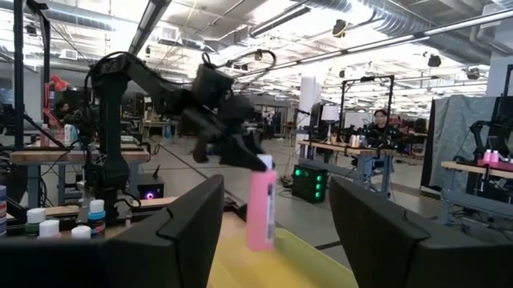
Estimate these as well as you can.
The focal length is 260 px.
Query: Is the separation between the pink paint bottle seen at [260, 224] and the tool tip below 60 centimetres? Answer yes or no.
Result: Yes.
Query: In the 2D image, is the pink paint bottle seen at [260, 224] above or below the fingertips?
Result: Below.
